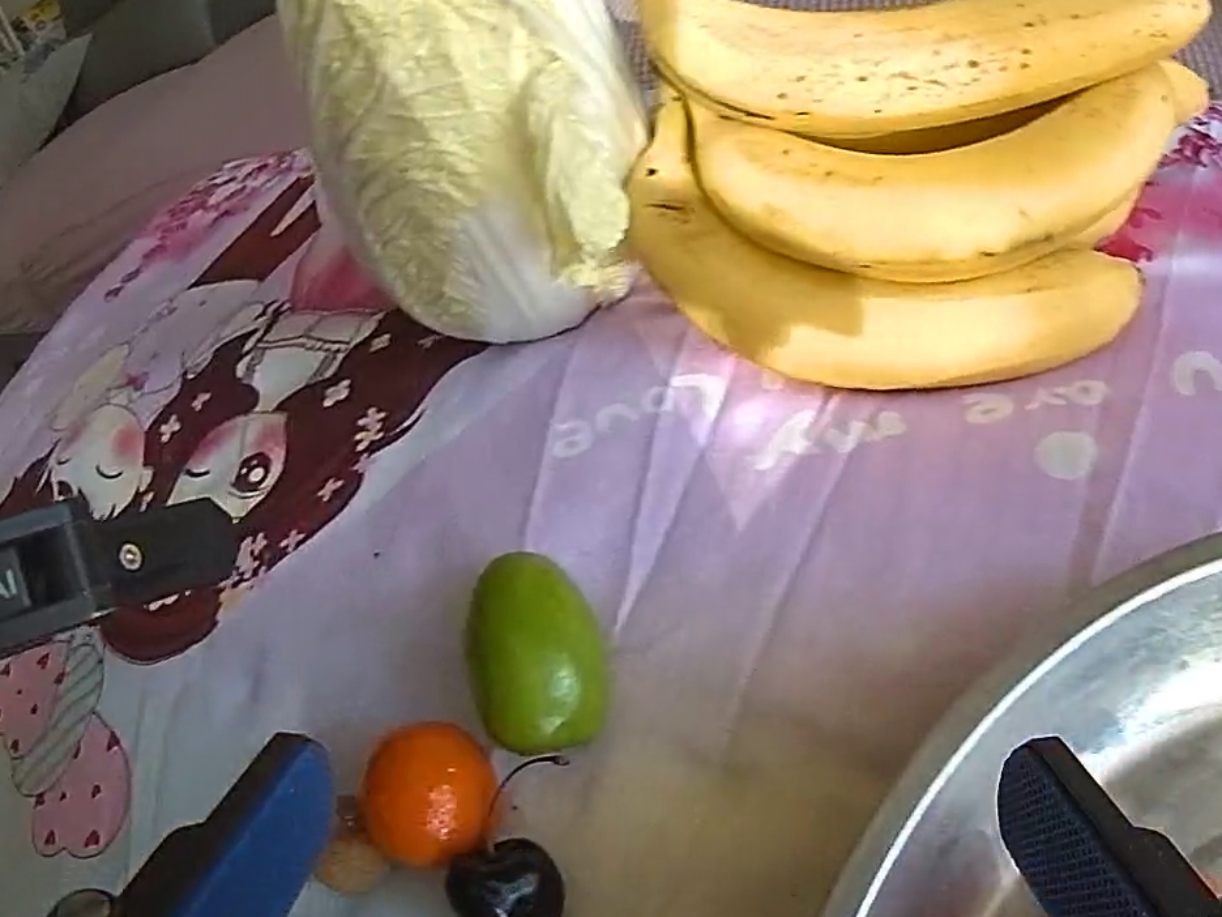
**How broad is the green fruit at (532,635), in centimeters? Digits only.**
3.4

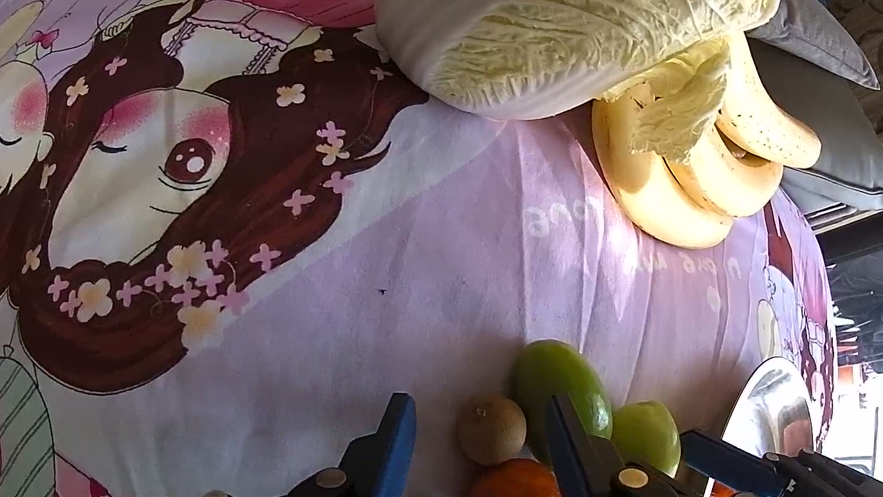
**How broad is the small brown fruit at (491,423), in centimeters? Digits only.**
2.4

